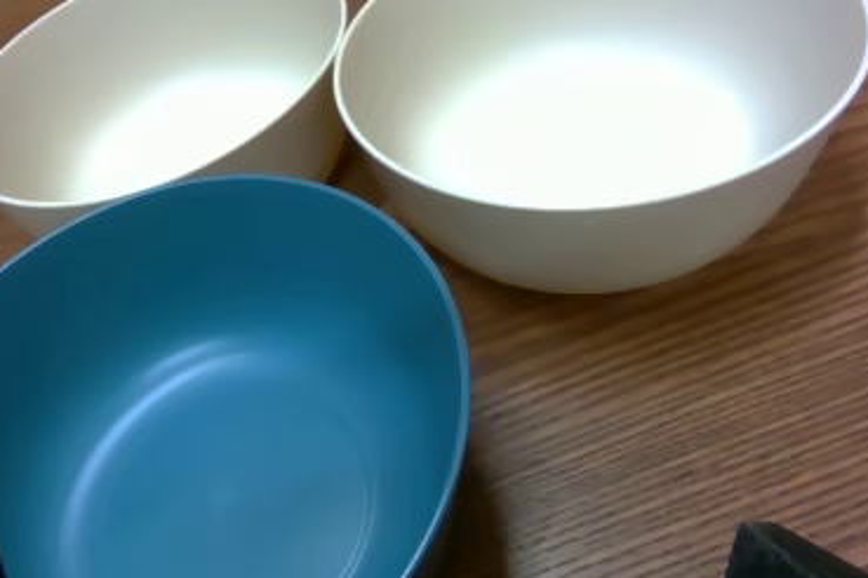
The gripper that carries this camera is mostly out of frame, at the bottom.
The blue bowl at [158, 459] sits 0.17 m from the gripper's fingertips.
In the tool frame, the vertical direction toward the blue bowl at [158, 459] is down.
